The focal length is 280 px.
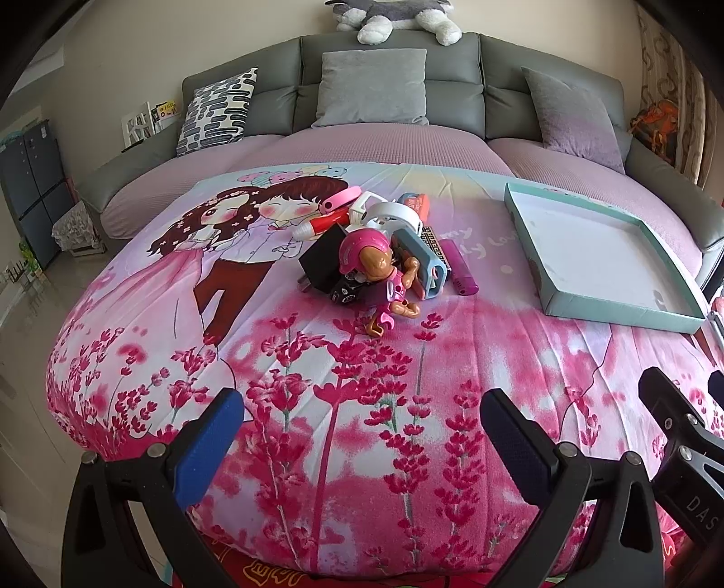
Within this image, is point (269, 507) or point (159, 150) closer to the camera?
point (269, 507)

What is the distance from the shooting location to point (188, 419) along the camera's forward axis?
0.536ft

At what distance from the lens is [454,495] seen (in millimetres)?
123

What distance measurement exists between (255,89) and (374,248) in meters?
1.274

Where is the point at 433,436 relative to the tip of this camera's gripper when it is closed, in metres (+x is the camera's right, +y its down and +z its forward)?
(0.044, 0.039, 0.019)

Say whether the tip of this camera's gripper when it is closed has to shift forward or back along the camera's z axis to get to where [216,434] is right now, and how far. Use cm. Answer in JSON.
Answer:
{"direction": "back", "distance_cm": 5.0}

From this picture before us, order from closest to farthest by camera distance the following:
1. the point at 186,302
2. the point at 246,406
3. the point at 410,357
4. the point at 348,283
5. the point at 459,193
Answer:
the point at 246,406
the point at 410,357
the point at 348,283
the point at 186,302
the point at 459,193

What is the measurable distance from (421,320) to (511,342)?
7.5cm

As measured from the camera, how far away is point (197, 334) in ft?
0.721

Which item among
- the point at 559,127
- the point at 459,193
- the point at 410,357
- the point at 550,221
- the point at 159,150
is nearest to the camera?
the point at 410,357

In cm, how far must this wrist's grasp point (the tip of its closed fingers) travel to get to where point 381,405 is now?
4.7

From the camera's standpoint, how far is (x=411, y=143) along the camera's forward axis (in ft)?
1.972

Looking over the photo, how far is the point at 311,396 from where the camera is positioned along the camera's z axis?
0.578ft

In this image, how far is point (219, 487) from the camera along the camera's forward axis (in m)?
0.132

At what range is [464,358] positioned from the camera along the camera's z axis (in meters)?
0.188

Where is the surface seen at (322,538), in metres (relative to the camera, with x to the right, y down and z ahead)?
(-0.021, 0.124, 0.113)

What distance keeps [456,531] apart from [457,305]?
0.572ft

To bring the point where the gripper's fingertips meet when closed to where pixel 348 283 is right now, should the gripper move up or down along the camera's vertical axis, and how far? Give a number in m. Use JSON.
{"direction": "up", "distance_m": 0.057}

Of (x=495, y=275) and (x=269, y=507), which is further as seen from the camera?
(x=495, y=275)

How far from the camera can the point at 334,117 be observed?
0.780m

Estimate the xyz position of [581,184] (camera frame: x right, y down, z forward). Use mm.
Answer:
(530, -306, 458)

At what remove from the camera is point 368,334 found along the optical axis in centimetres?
21.3

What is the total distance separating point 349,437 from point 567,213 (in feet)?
1.434

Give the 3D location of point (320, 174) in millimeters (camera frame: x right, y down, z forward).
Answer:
(-71, -241, 445)

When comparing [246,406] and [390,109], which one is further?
[390,109]

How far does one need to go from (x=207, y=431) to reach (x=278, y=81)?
1.370 meters

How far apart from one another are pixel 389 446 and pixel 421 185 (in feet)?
1.228
